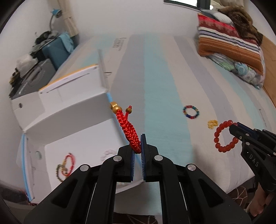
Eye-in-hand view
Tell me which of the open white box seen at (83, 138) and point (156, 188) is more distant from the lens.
the open white box seen at (83, 138)

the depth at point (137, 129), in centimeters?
33.4 cm

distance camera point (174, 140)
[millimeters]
305 mm

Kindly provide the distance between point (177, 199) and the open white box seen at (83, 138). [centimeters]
34.7 cm

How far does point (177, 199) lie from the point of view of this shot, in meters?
0.037 m

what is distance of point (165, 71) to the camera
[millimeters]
530 mm

